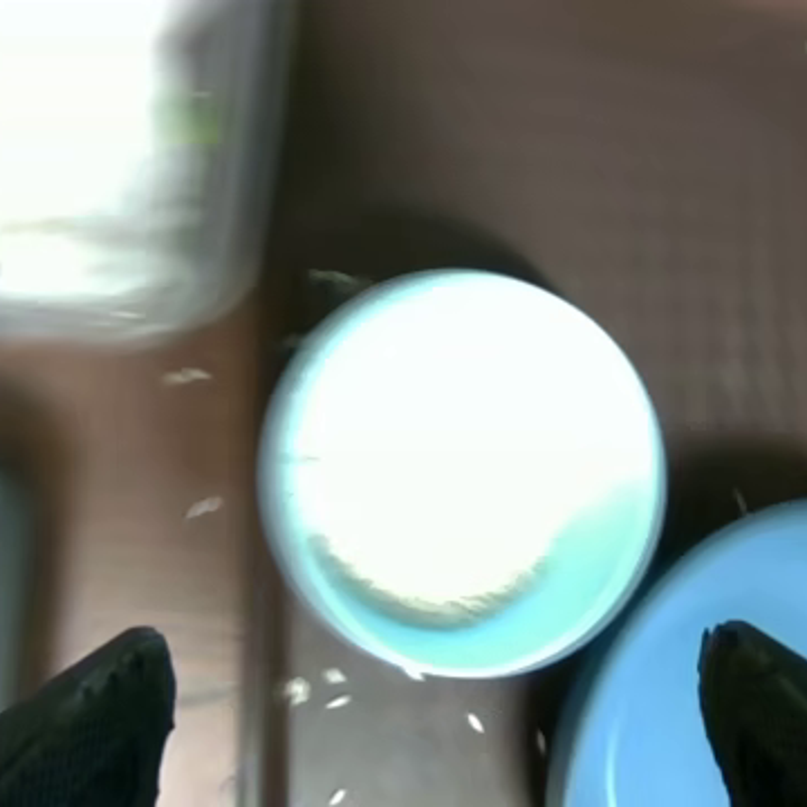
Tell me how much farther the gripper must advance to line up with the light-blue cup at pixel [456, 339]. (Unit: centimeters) Still 16.1 cm.
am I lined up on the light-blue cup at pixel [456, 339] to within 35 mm Yes.
